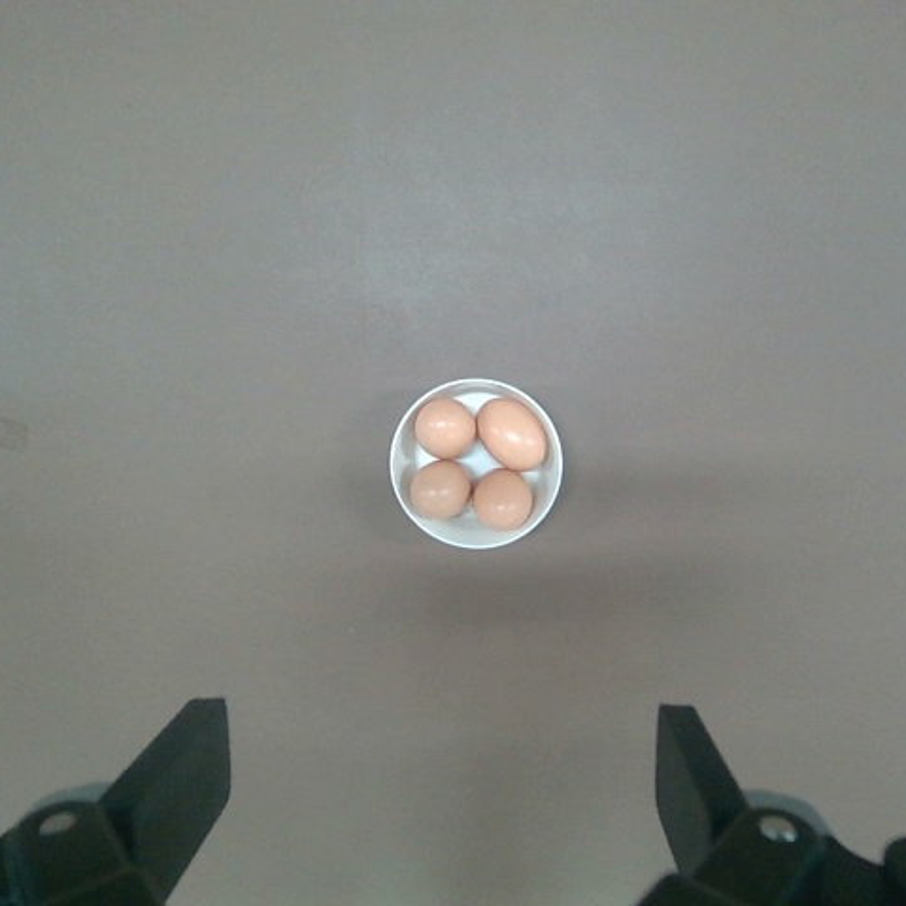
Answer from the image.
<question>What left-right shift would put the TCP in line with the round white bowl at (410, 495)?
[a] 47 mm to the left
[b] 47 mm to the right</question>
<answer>[a] 47 mm to the left</answer>
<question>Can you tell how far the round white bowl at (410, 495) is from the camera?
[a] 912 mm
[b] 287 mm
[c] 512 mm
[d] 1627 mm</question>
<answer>[c] 512 mm</answer>
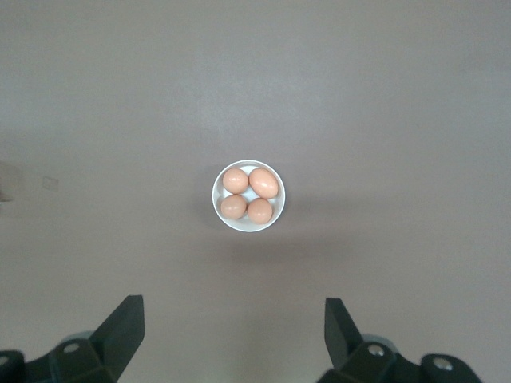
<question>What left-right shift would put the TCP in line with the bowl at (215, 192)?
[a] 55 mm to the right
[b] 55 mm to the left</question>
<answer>[b] 55 mm to the left</answer>
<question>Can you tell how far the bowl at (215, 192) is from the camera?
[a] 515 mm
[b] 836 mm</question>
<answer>[a] 515 mm</answer>
